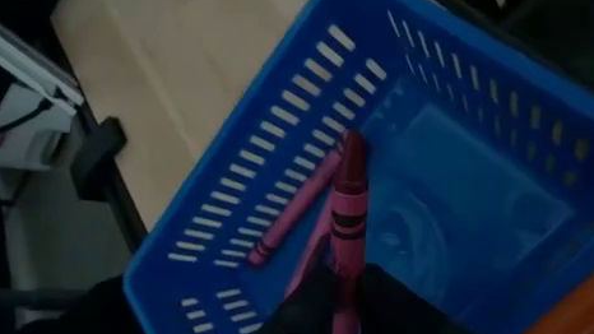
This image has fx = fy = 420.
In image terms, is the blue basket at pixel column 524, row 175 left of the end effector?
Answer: no
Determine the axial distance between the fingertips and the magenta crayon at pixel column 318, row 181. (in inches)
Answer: 3.2 inches or so.
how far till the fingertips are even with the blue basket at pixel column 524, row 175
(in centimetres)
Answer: 4.6 centimetres forward.
